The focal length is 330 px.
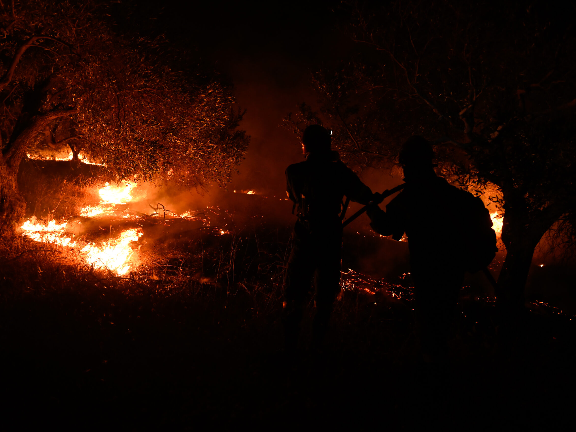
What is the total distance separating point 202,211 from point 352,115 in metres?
8.97

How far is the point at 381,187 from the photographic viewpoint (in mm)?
21105

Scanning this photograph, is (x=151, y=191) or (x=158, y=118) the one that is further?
(x=151, y=191)

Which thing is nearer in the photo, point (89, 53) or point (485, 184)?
point (485, 184)

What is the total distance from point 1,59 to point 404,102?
11652 mm

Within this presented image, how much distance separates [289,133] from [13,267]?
17373mm

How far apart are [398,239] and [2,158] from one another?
10.4m

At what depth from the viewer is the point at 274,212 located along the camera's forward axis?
18.3 meters

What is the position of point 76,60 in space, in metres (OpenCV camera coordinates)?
(-4.55, -3.35, 6.85)

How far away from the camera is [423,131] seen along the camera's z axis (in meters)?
8.72

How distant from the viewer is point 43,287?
4559 mm

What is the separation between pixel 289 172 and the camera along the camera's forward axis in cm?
363

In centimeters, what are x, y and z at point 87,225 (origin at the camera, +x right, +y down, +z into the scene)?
(-644, 32, 1026)

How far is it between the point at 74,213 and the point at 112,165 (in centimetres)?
464

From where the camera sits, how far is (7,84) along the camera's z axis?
7697 millimetres

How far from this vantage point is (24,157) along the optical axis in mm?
11510

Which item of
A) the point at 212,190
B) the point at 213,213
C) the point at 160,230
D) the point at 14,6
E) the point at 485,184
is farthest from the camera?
the point at 212,190

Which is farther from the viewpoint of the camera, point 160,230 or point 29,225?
point 160,230

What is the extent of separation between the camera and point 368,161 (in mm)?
9544

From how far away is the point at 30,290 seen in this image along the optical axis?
14.3ft

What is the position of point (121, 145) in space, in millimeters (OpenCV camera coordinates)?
(-3922, -1666, 7549)

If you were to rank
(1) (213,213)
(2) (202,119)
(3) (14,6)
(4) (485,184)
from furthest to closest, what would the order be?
1. (1) (213,213)
2. (2) (202,119)
3. (3) (14,6)
4. (4) (485,184)

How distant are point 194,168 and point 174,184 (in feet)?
8.82
